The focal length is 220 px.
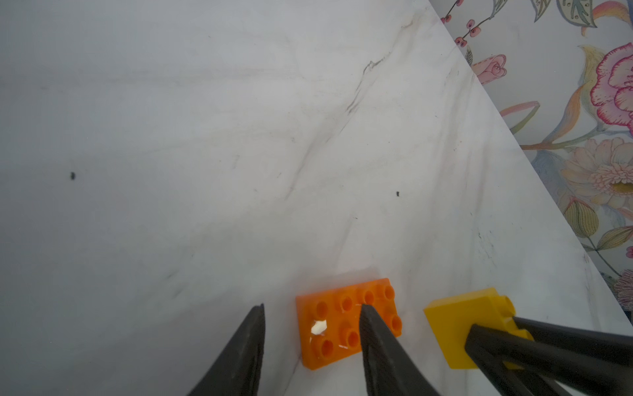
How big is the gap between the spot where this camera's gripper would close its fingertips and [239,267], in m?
0.046

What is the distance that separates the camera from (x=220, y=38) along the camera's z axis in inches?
6.36

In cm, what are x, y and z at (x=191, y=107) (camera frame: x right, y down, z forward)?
(-7.3, -4.8, 13.3)

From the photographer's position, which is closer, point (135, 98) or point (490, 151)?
point (135, 98)

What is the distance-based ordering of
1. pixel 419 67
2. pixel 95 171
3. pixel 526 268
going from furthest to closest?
pixel 419 67
pixel 526 268
pixel 95 171

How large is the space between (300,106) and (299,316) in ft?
0.451

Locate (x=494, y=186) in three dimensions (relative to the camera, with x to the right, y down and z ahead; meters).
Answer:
(0.234, -0.008, 0.286)

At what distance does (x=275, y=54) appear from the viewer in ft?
0.598

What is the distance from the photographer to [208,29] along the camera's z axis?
0.160 meters

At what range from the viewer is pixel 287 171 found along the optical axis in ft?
0.489

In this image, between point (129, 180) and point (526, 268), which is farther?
point (526, 268)

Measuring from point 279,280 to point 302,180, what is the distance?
62mm

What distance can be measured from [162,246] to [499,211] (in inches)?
13.39

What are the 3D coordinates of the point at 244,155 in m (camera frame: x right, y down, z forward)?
(-0.043, -0.022, 0.139)

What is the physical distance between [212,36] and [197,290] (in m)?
0.159

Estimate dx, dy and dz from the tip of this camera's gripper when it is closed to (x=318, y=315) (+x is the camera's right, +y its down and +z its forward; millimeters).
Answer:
(2, 8, 17)

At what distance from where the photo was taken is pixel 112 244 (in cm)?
9.6

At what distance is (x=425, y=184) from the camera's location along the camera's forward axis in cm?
21.7

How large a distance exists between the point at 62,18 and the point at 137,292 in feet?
0.462

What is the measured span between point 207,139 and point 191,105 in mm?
23

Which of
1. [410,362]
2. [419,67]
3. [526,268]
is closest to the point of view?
[410,362]

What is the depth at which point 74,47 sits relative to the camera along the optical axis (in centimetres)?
11.5

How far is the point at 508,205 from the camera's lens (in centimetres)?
28.6

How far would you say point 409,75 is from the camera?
0.284m

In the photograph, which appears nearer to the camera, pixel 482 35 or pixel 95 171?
pixel 95 171

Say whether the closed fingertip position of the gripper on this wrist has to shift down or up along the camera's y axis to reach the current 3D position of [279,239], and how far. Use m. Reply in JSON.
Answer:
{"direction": "up", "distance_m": 0.025}

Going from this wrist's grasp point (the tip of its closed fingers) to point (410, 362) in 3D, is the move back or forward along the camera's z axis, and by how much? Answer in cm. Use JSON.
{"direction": "back", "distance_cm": 3.1}
